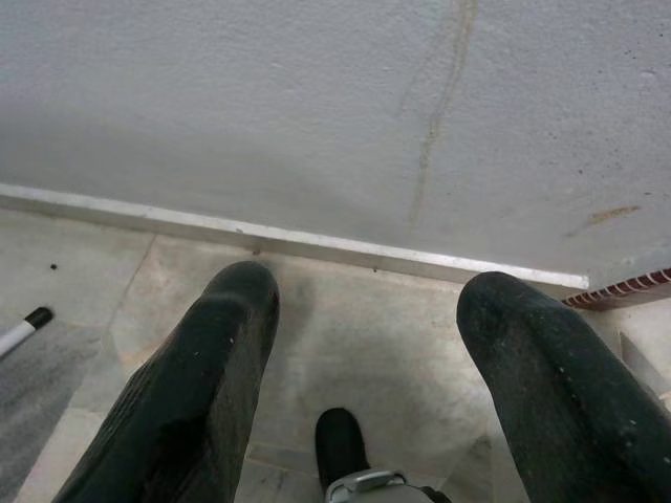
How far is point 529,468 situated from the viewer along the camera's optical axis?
0.249 feet

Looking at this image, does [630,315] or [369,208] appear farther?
[630,315]

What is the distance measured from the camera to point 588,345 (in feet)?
0.217

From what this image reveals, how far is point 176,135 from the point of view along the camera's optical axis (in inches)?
16.94

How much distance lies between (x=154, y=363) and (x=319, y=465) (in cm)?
64.9

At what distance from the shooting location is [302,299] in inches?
28.22

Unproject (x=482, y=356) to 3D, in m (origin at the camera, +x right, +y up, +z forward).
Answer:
(0.032, -0.024, 0.095)

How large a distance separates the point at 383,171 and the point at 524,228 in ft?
0.606

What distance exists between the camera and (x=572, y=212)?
422 mm

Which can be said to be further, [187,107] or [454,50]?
[187,107]

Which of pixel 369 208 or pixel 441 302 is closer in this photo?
pixel 369 208

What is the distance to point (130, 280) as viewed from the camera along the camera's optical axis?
726 mm

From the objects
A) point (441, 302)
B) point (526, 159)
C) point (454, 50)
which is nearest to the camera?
point (454, 50)

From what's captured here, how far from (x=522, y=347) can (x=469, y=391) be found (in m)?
0.652

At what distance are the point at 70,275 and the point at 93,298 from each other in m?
0.062

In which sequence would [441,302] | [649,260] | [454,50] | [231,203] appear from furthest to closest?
1. [441,302]
2. [231,203]
3. [649,260]
4. [454,50]

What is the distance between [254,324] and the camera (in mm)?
77

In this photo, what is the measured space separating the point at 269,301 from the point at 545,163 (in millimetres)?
328

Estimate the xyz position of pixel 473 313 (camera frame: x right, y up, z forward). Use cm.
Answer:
(3.0, -1.4, 9.6)

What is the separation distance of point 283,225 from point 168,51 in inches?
13.81

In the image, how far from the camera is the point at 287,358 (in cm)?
68.7

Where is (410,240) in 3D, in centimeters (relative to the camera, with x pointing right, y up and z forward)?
(9.8, 1.4, 59.0)

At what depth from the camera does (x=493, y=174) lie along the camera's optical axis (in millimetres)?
382
